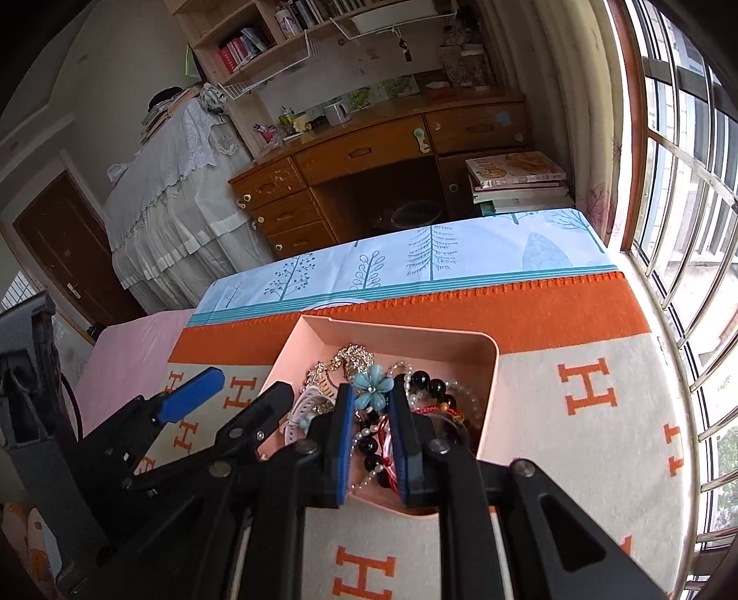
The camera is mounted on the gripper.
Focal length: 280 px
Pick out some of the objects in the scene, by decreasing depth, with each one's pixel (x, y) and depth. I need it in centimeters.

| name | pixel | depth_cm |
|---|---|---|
| wooden desk | [320, 188] | 105.4 |
| white mug | [336, 113] | 84.5 |
| brown wooden door | [453, 171] | 82.9 |
| stack of books | [528, 181] | 54.7 |
| gold chain bracelet | [354, 359] | 24.9 |
| pink plastic tray | [470, 359] | 20.7 |
| blue flower hair tie | [373, 386] | 12.4 |

